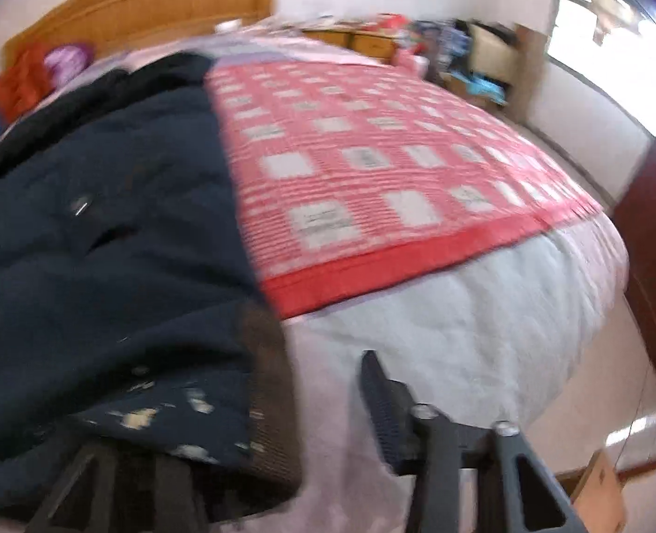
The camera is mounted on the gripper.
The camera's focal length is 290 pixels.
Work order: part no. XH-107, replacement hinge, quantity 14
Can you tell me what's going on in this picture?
A dark jacket lies in front of a black gripper on a bed with a red and white patterned cover, with a wooden headboard and some cluttered belongings in the background.
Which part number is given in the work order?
XH-107
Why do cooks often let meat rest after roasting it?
Resting helps the meat hold on to its juices when it is cut.
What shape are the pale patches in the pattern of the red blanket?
Roughly square
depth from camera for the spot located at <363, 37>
around 142.5 centimetres
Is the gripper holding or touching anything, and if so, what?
Apparently the dark jacket
